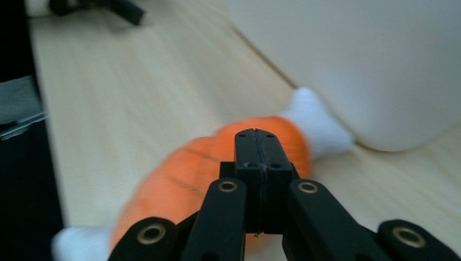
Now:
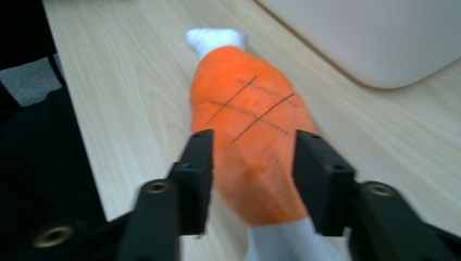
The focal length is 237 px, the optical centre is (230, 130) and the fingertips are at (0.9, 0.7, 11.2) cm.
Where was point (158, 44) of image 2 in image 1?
[150, 86]
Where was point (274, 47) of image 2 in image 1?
[270, 97]
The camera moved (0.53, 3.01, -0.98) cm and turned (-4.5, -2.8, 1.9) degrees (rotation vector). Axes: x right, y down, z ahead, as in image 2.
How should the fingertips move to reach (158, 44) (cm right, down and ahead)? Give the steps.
In image 1: (150, 86)
Lens distortion: small
Without the rotation = (150, 86) rotated by (4.5, 2.8, -1.9) degrees = (160, 70)
Disparity in y = 70 - 44 = 26 px
Pixels from centre = 70 - 130 = -60 px
Depth = (focal length * move down - pixels from centre * move ahead) / disparity = (237 * 3.01 - (-60) * (-0.98)) / 26 = (713.37 - 58.8) / 26 = 654.57 / 26 = 25.2 cm
Right of the camera = (x - centre x) * depth / focal length = (158 - 230) * 25.2 / 237 = -7.7 cm
Down from the camera = (y - centre y) * depth / focal length = (44 - 130) * 25.2 / 237 = -9.1 cm
Offset = (right, down, depth) - fingertips = (-7.7, -9.1, 25.2) - (0.9, 0.7, 11.2) = (-8.6, -9.8, 14.0) cm
Would closing now pinch that exact spot? no
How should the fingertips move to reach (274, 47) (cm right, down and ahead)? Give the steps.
In image 1: (270, 97)
Lens distortion: small
Without the rotation = (270, 97) rotated by (4.5, 2.8, -1.9) degrees = (281, 76)
Disparity in y = 76 - 47 = 29 px
Pixels from centre = 76 - 130 = -54 px
Depth = (focal length * move down - pixels from centre * move ahead) / disparity = (237 * 3.01 - (-54) * (-0.98)) / 29 = (713.37 - 52.92) / 29 = 660.45 / 29 = 22.8 cm
Right of the camera = (x - centre x) * depth / focal length = (274 - 230) * 22.8 / 237 = 4.2 cm
Down from the camera = (y - centre y) * depth / focal length = (47 - 130) * 22.8 / 237 = -8.0 cm
Offset = (right, down, depth) - fingertips = (4.2, -8.0, 22.8) - (0.9, 0.7, 11.2) = (3.3, -8.7, 11.6) cm
Would closing now pinch that exact spot? no
